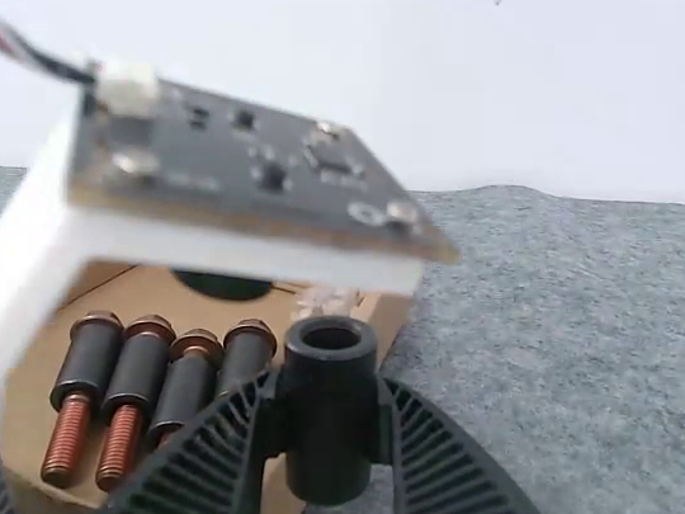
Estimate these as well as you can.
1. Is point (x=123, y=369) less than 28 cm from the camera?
yes
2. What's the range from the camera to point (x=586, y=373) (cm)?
23.6 cm
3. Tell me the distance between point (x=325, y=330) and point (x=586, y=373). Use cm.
16.2 cm
